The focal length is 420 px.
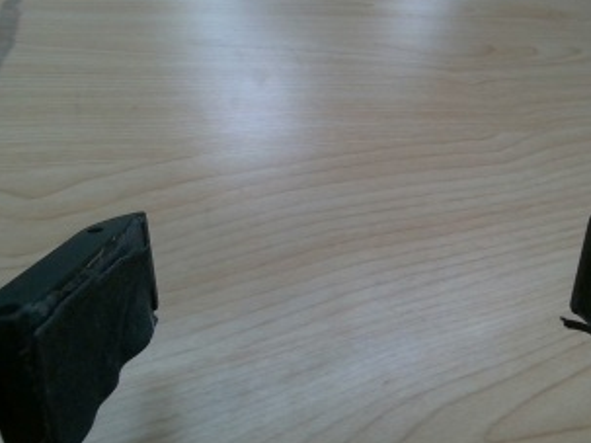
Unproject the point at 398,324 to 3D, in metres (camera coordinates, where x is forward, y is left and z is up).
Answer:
(0.142, -0.035, -0.035)

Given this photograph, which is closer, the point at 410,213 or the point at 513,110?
the point at 410,213

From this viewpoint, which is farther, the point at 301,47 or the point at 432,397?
the point at 301,47

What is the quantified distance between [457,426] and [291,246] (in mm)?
79

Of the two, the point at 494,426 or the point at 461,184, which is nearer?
the point at 494,426

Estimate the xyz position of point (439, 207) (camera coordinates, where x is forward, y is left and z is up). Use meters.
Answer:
(0.182, -0.063, 0.006)

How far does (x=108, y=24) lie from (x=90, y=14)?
14 mm

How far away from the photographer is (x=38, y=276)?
2.57 inches

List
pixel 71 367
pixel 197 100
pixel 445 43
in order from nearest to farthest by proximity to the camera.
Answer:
1. pixel 71 367
2. pixel 197 100
3. pixel 445 43

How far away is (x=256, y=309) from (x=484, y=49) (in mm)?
265

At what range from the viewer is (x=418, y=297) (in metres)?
0.150

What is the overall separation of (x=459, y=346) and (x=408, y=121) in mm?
124

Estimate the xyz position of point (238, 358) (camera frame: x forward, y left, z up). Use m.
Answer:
(0.127, 0.017, -0.041)

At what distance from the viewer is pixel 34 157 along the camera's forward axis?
0.165 m

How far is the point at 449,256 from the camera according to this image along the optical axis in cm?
16.5

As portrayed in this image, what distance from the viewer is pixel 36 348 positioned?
0.057 metres

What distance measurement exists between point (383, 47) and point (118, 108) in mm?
168

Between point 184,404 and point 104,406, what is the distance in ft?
0.066

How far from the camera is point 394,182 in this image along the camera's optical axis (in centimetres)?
18.8

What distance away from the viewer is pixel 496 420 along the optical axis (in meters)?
0.126

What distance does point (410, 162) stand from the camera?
0.198 m

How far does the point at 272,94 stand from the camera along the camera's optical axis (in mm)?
216

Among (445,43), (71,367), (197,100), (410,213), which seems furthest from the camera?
(445,43)
